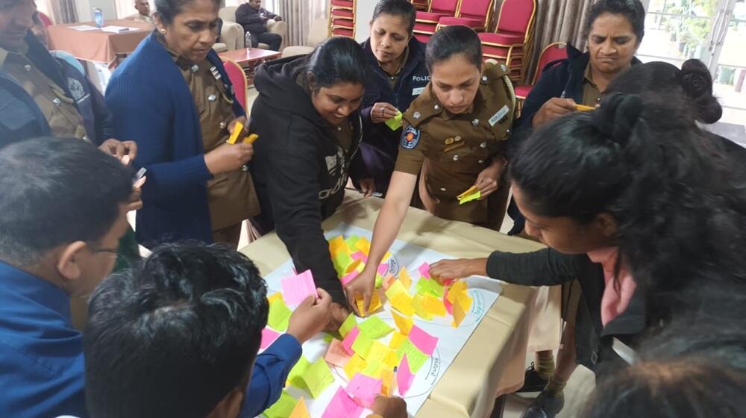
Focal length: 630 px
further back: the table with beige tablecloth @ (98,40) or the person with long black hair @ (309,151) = the table with beige tablecloth
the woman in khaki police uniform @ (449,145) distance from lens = 210 cm
